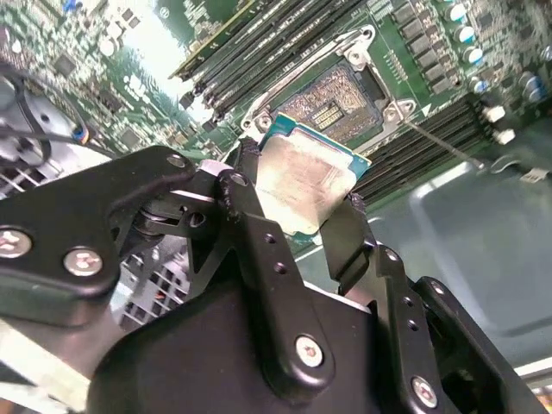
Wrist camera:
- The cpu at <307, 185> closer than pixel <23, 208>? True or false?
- False.
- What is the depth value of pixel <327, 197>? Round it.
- Its depth is about 6 inches.
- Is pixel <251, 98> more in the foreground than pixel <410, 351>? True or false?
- False.
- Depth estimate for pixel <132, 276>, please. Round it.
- 9 inches, roughly.
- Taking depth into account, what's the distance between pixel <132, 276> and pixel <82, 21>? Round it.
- The distance is about 6 inches.
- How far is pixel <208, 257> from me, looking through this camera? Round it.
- Roughly 4 inches from the viewpoint.
